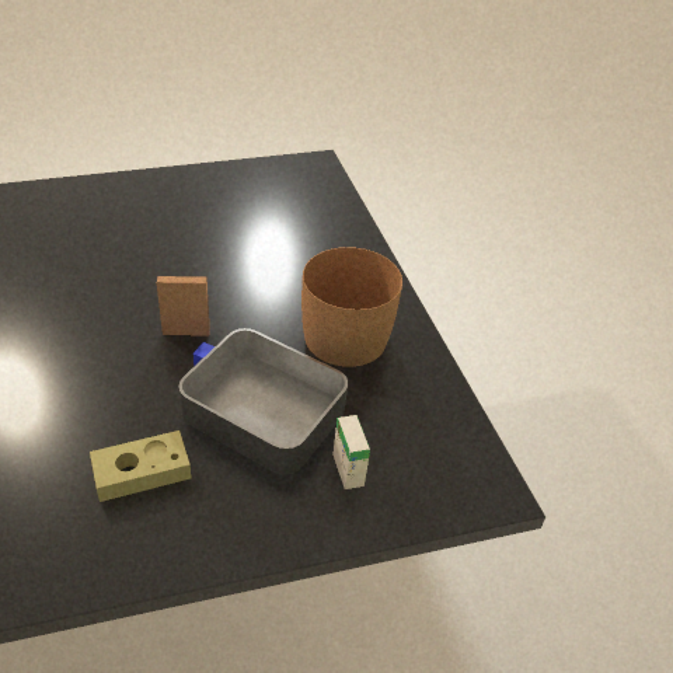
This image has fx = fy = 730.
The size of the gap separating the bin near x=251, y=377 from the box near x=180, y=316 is 6.1 cm.
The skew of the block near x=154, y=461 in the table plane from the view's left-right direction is 22 degrees.
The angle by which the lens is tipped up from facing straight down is 47 degrees.
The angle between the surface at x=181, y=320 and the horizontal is 90 degrees.
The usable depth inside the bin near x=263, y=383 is 5.1 cm.
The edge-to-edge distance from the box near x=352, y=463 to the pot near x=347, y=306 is 15.1 cm.
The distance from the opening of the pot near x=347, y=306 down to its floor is 11.8 cm.
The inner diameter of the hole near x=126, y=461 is 2.9 cm.
